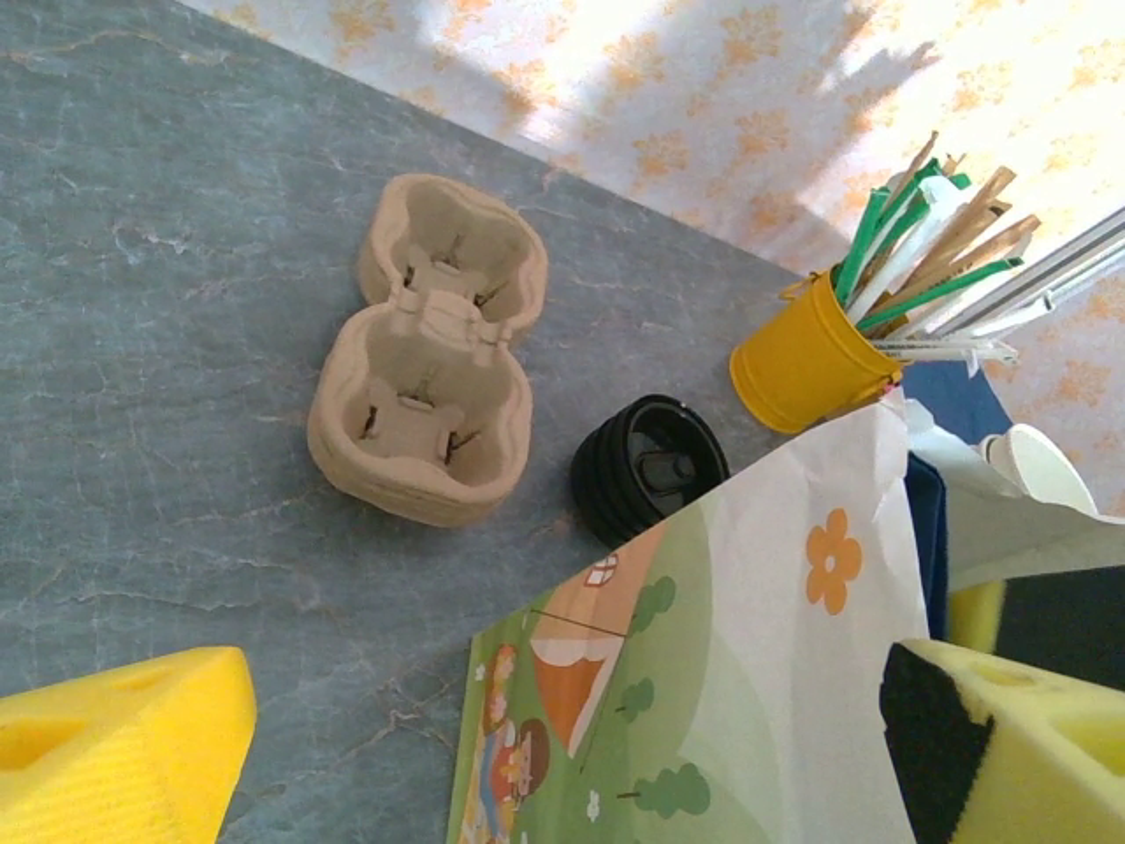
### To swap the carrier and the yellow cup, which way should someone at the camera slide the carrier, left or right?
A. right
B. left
A

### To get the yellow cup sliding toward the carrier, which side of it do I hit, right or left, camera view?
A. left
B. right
B

